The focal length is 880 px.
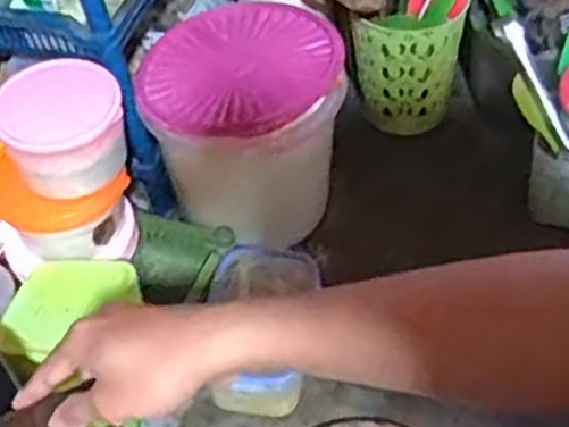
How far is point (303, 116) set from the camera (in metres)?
0.852

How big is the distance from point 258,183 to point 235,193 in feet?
0.112

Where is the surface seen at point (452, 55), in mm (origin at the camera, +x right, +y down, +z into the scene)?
(195, -184, 1001)

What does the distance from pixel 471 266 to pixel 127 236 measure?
49.4cm

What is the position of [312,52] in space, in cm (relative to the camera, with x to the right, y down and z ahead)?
(2.9, -16.2, 86.9)

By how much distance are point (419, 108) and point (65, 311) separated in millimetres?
496

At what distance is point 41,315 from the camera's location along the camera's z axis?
0.782 metres

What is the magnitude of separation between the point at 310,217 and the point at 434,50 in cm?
23.9

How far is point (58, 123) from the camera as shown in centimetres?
76.0

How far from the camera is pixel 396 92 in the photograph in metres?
1.035

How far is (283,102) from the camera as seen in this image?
0.846 m

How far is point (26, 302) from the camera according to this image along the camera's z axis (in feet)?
2.610

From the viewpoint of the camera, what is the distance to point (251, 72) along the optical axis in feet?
2.899

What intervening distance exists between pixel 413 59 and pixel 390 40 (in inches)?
1.63

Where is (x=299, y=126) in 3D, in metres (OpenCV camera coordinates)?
(0.015, -0.085, 0.845)

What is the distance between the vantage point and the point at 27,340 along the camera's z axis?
765 mm

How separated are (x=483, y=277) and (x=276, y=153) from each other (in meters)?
0.424

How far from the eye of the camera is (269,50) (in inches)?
35.35
